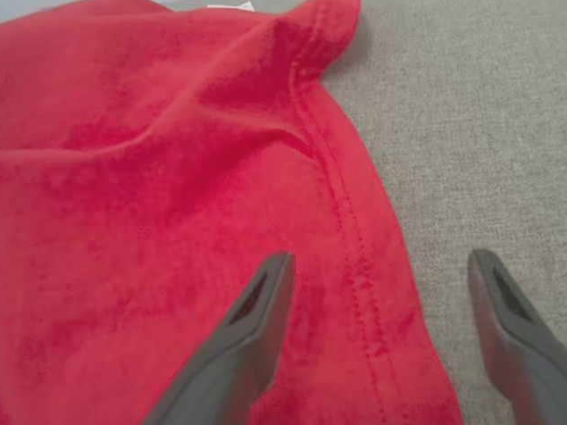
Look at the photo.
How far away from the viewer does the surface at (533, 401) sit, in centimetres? 6.1 centimetres, roughly.
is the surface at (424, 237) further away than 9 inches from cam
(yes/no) no
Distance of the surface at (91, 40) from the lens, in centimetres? Looks like 22.5 centimetres.
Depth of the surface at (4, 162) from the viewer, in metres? The depth is 0.171 metres.
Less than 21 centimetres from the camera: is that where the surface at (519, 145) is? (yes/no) yes
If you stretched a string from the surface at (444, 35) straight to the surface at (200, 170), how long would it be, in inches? It comes to 5.1 inches.
